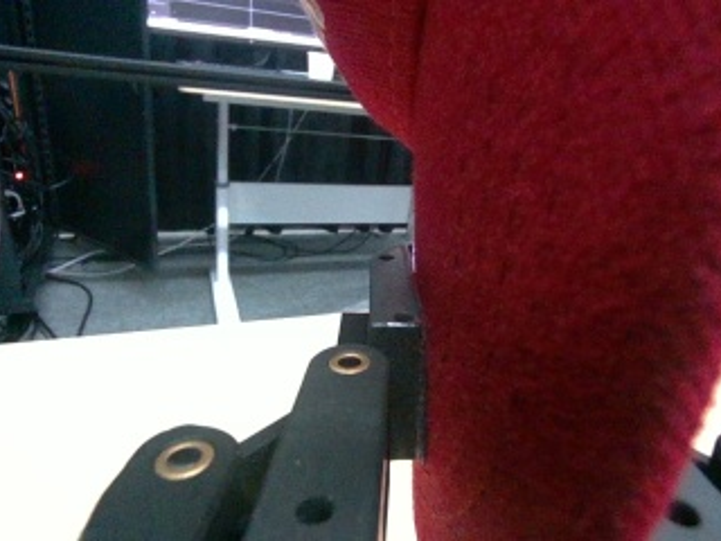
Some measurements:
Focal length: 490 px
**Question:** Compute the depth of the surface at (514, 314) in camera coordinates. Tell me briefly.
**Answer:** Roughly 5.9 cm from the viewpoint.

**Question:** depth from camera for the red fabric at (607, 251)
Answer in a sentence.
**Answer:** It's roughly 4.8 cm from the lens.

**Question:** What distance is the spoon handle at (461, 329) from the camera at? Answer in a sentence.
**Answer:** This photo doesn't show any spoon handle.

